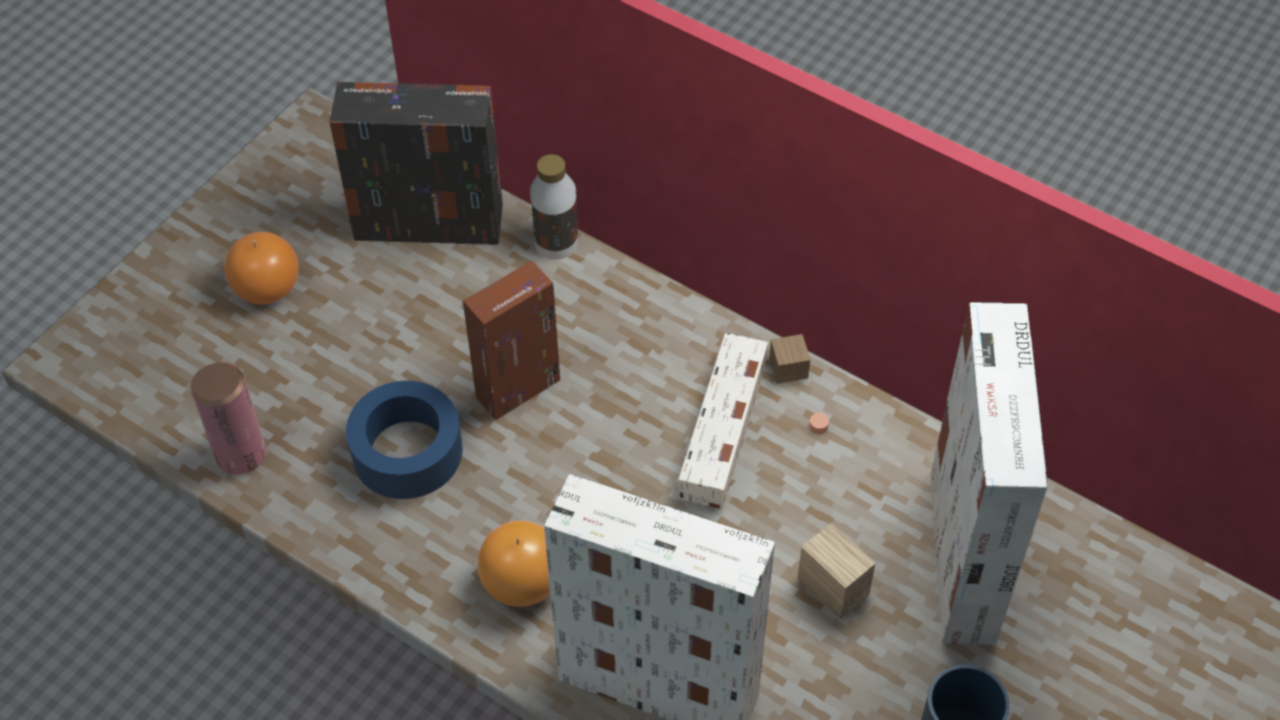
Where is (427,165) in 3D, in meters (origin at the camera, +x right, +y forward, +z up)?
(-0.229, 1.984, 0.209)

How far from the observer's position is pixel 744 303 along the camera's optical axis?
91.04 inches

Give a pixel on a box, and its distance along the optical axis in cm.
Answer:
(513, 339), 186.5 cm

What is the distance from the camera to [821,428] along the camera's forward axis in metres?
1.929

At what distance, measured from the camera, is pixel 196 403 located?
1.819 meters

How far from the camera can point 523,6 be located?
84.54 inches

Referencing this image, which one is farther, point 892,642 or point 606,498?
point 892,642

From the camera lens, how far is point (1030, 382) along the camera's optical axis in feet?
5.313

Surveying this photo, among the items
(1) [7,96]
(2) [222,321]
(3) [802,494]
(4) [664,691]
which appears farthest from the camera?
(1) [7,96]

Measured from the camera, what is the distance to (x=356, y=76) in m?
3.200

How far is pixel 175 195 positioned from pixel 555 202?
124.7 cm

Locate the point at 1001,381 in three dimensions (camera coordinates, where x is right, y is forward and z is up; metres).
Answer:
(0.318, 1.620, -0.019)

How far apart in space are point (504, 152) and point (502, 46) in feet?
0.652

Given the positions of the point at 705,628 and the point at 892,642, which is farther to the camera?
the point at 892,642

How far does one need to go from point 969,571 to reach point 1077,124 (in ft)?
5.325

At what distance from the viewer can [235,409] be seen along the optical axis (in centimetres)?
182.3

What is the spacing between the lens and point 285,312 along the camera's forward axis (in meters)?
2.037

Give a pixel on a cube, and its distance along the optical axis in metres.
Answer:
[789,359], 1.952 metres

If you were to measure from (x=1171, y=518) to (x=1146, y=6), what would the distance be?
146.4cm
